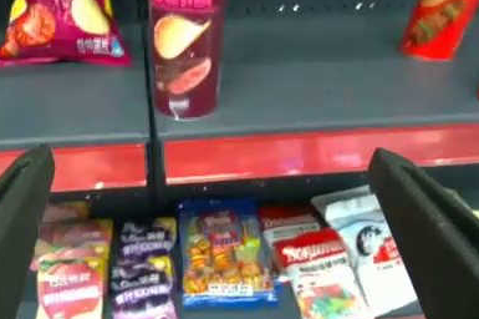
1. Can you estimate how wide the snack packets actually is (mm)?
161 millimetres
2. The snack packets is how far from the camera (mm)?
748 millimetres
